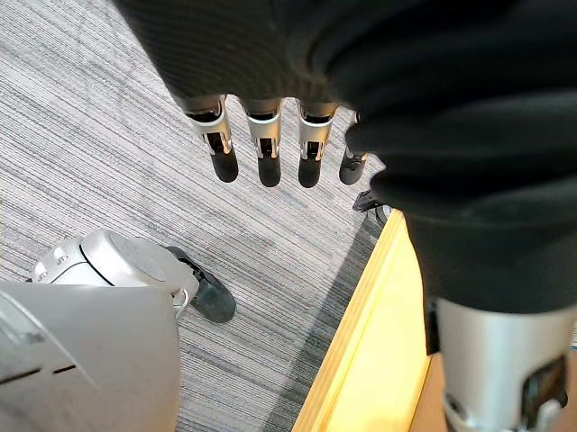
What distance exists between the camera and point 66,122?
49.3 cm

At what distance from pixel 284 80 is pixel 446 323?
7.3cm

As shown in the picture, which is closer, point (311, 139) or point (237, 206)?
point (311, 139)

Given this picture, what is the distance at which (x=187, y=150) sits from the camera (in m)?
0.57

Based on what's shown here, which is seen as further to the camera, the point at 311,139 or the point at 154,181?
the point at 154,181

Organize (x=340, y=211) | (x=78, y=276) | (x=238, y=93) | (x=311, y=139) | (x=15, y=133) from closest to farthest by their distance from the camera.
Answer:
(x=238, y=93) → (x=311, y=139) → (x=78, y=276) → (x=15, y=133) → (x=340, y=211)

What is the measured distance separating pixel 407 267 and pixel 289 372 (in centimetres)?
33.1

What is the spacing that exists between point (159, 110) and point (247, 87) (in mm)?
576

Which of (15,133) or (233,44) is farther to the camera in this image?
(15,133)

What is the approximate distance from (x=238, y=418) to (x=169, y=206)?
43.3cm

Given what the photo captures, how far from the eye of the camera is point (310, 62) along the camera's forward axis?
6.1 cm

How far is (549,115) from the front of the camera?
1.53 inches

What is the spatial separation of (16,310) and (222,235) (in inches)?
20.02

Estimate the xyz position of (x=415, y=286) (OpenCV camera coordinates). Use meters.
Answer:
(0.206, 0.110, 0.476)

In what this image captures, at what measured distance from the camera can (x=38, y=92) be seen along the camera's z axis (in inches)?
18.90

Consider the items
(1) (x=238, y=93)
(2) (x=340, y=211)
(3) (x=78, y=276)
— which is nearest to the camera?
(1) (x=238, y=93)

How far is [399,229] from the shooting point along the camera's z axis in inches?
19.26

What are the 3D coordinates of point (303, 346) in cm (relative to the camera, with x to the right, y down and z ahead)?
(1.5, 27.1, 59.8)

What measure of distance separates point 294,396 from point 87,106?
699 millimetres

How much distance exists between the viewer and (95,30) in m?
0.53

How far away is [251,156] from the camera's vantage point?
61.9 cm

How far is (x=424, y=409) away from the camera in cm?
43.3

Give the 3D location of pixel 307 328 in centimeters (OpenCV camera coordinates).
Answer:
(2.5, 23.3, 60.7)
